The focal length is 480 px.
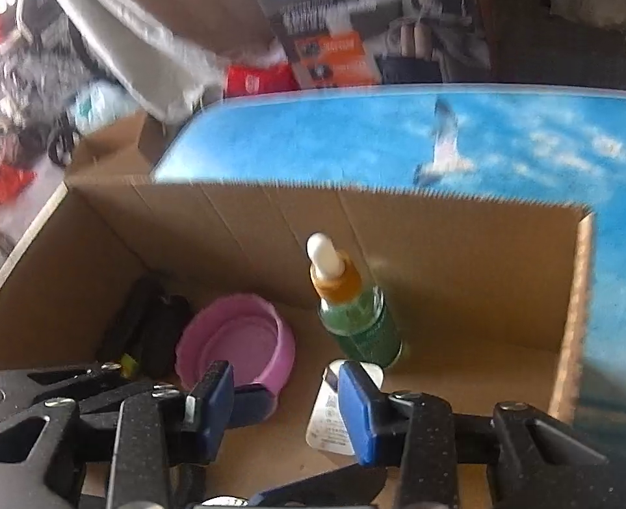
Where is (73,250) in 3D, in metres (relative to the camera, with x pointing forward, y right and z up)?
(0.315, -0.169, 0.003)

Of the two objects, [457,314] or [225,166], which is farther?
[225,166]

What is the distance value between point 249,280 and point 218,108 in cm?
28.5

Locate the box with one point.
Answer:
(119,148)

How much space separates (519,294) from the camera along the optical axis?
0.682ft

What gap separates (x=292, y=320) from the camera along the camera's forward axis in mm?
314

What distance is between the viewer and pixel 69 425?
0.079 metres

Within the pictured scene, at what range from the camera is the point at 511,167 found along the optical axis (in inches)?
13.04

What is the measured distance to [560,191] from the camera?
0.303 m

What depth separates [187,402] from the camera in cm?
10.7

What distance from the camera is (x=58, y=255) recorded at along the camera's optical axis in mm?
306

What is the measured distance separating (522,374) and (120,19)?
134.5 centimetres

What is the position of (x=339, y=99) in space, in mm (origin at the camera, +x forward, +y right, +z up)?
(454, 27, 149)

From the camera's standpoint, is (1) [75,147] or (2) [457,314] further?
(1) [75,147]

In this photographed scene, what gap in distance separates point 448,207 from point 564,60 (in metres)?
1.175

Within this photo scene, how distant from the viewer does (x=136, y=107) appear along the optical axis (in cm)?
147.4

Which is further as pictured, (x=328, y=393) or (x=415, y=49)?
(x=415, y=49)

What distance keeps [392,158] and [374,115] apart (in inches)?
2.50
